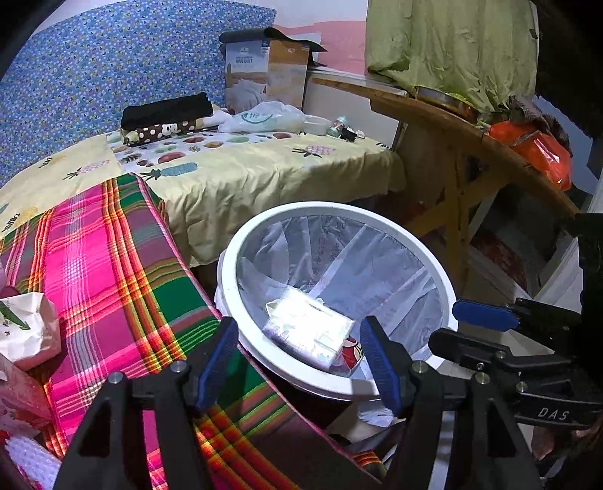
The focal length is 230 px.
range to point 175,226: 18 inches
depth at point 357,166: 31 inches
straight-line distance point 175,226 to point 222,274: 14 inches
